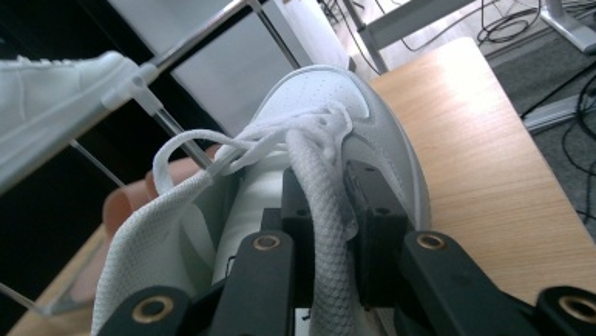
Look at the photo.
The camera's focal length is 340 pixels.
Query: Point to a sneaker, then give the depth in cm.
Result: (360, 116), 16 cm
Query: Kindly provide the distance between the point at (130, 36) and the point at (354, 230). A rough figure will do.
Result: 205 cm
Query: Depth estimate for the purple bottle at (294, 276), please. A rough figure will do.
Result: I can't answer that: there isn't a purple bottle in the photo.
